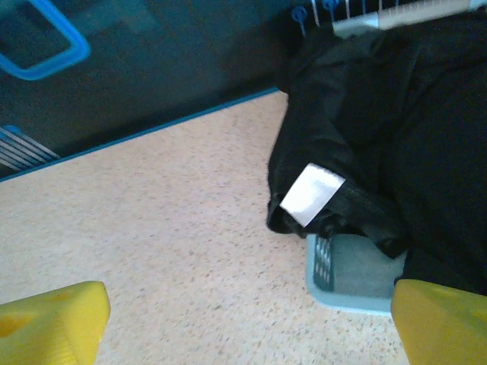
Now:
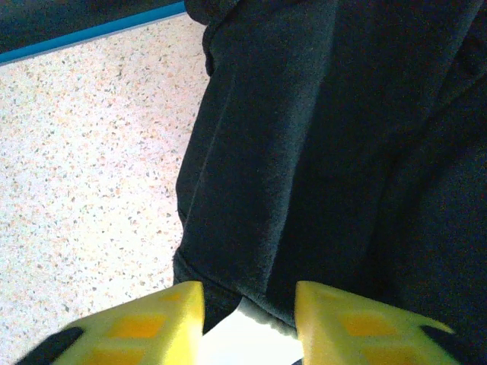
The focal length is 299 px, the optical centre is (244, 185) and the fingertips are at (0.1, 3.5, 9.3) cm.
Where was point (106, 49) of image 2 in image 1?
[227, 113]
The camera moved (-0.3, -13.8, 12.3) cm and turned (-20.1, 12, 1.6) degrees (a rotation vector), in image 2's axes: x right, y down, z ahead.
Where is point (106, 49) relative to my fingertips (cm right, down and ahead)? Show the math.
Match in image 1: (227, 113)
Lens distortion: small
With the camera's turn undone = (227, 113) rotated by (20.1, -12, -1.6) degrees = (149, -19)
Shift in y = -19 - 49 = -68 px
Pixels from centre = -19 - 185 = -204 px
Depth = (focal length × move down - pixels from centre × move ahead) / shift = (299 × (-13.8) - (-204) × 12.3) / (-68) = (-4126.2 - (-2509.2)) / (-68) = -1617 / (-68) = 23.8 cm
Right of the camera ≈ -11.2 cm
Down from the camera ≈ -11.0 cm
Offset = (right, down, depth) - fingertips = (-11.2, -11.0, 23.8) - (0.1, 3.5, 9.3) = (-11.3, -14.5, 14.5) cm
Between the fingers? no
